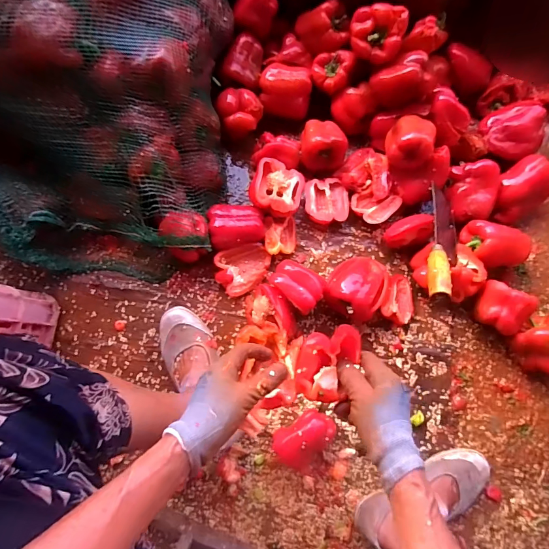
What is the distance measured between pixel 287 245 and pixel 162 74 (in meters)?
0.346

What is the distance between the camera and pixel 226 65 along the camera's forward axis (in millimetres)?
702

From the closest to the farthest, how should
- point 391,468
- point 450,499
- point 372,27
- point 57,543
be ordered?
point 57,543, point 391,468, point 450,499, point 372,27

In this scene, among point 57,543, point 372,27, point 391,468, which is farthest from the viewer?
point 372,27

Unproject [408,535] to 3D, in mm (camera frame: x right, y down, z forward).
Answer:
(123, 241, 341)

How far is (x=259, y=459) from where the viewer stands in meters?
0.637

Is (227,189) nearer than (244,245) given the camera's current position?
No

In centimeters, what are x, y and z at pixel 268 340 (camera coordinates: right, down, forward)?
(-0.7, 8.7, 48.4)

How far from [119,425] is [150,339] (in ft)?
0.893

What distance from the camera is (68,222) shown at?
2.163 feet

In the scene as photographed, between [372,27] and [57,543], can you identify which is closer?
[57,543]

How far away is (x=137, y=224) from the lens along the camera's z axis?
24.63 inches

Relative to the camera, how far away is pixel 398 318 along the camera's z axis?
2.201 ft

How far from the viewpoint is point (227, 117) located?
2.300ft

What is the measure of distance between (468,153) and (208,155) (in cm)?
49.9

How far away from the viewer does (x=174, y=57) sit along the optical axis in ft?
1.875

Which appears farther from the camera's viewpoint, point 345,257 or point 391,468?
point 345,257

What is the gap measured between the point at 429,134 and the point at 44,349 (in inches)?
25.82

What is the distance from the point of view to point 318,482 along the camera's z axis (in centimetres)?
62.7

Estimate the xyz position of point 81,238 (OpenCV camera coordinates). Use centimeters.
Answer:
(-36.6, -6.7, 70.0)

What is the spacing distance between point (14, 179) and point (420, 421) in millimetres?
797

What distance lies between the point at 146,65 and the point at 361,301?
0.501 m

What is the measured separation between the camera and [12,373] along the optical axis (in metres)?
0.305
